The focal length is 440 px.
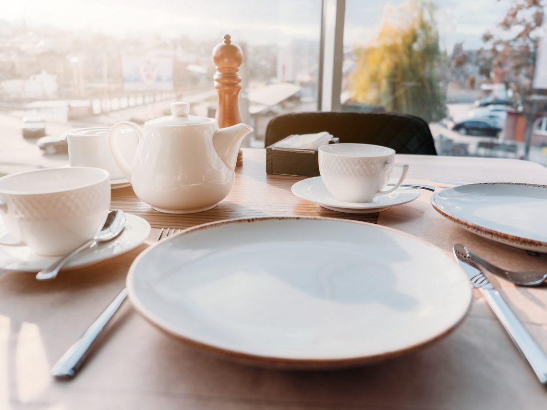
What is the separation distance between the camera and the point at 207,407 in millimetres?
265

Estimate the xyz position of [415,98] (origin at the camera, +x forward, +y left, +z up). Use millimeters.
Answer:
(2188, -706, 530)

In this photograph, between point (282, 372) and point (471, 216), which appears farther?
point (471, 216)

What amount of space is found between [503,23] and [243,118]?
51.9 inches

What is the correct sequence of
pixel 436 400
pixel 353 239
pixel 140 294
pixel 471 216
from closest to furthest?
1. pixel 436 400
2. pixel 140 294
3. pixel 353 239
4. pixel 471 216

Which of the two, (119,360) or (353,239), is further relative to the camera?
(353,239)

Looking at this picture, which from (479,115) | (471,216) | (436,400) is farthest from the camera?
(479,115)

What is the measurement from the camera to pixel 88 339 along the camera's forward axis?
32 centimetres

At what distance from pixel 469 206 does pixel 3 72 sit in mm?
1948

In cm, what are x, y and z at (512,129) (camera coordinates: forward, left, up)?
(221, -120, 38)

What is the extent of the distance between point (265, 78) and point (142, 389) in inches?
80.6

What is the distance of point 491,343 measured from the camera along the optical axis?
1.08 feet

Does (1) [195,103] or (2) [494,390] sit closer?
(2) [494,390]

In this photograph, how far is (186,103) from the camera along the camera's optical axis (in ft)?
2.01

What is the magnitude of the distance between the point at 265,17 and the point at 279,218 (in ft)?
6.00

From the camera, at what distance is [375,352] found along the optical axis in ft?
0.82

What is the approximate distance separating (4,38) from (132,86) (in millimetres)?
518

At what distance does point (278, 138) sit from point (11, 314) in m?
1.04

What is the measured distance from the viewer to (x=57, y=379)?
291 millimetres

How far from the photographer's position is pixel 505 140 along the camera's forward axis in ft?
7.33

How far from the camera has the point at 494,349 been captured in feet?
1.05

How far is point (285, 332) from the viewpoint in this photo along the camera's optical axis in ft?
1.02

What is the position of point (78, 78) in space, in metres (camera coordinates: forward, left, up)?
(1.94, 0.85, 0.55)
